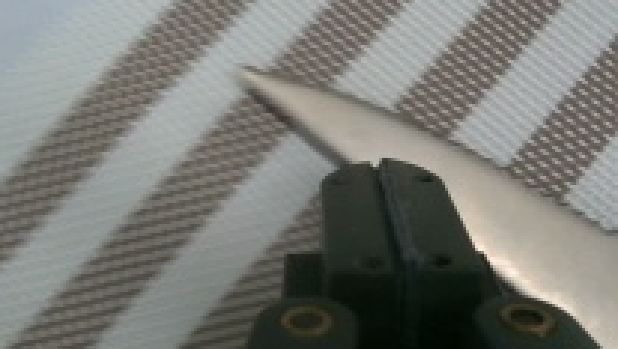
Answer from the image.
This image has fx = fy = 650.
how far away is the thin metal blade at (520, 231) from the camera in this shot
9.6 centimetres
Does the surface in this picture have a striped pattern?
Yes, the surface has light and brown stripes.
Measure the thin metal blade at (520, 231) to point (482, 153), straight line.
2.7 centimetres
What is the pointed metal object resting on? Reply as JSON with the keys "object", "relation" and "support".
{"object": "pointed metal blade", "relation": "on", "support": "striped woven surface"}
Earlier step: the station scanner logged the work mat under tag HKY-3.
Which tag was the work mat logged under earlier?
The work mat was logged under tag HKY-3.
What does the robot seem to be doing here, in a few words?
Possibly reaching for a knife
